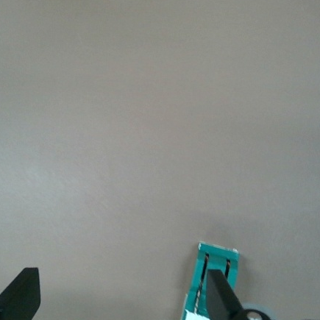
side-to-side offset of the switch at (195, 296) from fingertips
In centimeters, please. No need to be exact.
right by 7
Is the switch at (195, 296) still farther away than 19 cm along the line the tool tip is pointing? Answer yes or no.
No
